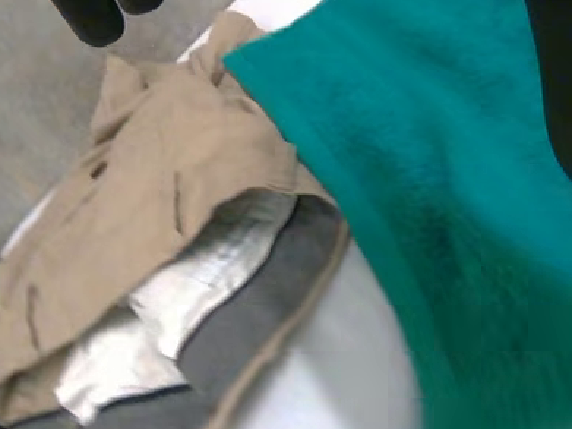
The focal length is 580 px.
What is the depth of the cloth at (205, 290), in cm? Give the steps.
Physical span ≈ 17.3 cm
Endpoints: (74, 416), (293, 208)
Apparent span = √((293 − 74)² + (416 − 208)²) = 302 px
Depth = focal length × physical span ÷ apparent span = 580 × 17.3 ÷ 302 = 33.2 cm
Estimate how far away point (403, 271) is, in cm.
26.7
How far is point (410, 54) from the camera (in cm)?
35.9
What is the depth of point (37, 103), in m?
0.60
